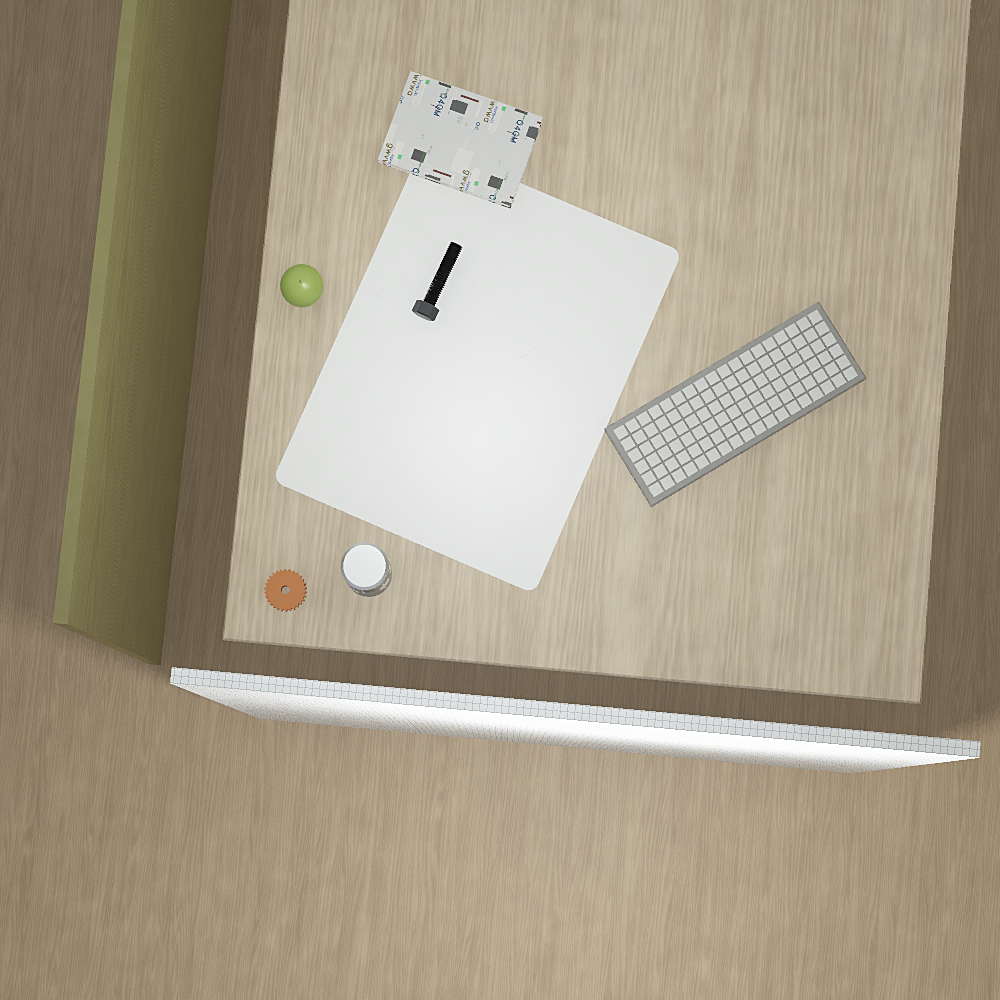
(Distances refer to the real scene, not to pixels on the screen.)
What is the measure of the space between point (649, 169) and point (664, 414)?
360 millimetres

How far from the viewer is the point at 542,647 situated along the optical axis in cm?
370.3

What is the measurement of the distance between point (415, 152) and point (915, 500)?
870 mm

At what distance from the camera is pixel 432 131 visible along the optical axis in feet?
12.376

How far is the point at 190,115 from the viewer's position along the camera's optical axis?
4.228 m

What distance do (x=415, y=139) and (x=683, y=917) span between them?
144.5cm

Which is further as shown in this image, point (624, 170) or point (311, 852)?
point (311, 852)

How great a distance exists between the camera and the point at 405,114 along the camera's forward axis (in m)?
3.775

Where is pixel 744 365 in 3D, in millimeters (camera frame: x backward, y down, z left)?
(-3735, -191, -348)

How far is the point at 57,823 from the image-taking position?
4436 millimetres

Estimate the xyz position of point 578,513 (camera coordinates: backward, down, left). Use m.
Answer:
(-3.726, 0.019, -0.111)

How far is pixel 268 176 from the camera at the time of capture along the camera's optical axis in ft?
14.990

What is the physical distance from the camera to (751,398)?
372.6 cm

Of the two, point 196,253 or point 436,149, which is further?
point 196,253

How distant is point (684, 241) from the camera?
12.377 ft

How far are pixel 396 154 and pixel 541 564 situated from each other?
62.5cm
